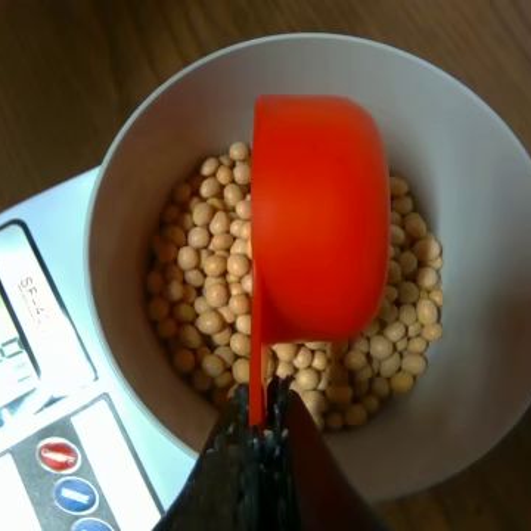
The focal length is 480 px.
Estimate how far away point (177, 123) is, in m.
0.135
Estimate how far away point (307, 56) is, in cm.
13.6
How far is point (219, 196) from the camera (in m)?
0.154
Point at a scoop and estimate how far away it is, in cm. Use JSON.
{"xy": [317, 162], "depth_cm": 10.1}
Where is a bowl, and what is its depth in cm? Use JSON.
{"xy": [457, 155], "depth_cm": 13.8}
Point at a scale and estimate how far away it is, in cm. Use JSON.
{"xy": [62, 459], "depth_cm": 16.1}
